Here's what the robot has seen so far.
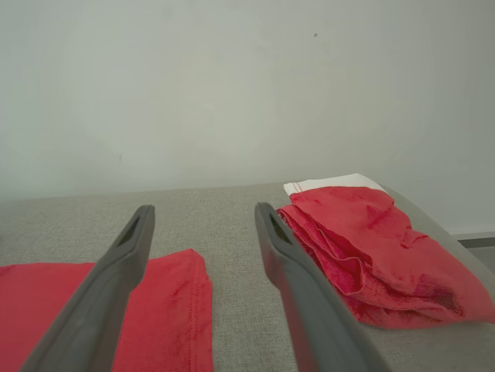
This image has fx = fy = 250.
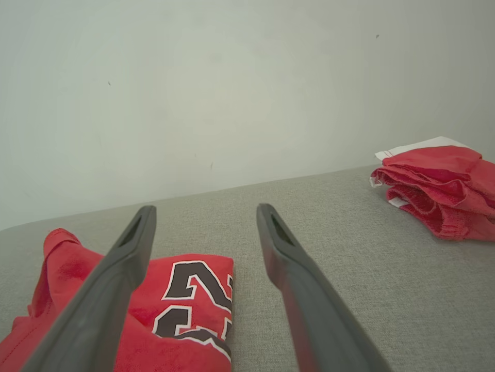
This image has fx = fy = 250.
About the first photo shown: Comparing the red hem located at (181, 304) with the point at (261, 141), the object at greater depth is the point at (261, 141).
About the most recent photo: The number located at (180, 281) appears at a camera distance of 8.8 in.
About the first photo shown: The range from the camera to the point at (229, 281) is 9.2 in.
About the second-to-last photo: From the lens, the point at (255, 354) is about 7.1 in away.
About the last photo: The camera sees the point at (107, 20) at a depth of 20.7 in.
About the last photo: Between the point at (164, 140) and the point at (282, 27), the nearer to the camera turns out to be the point at (282, 27).
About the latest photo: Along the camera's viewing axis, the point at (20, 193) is 26.8 in out.
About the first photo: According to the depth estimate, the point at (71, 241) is 10.6 in from the camera.
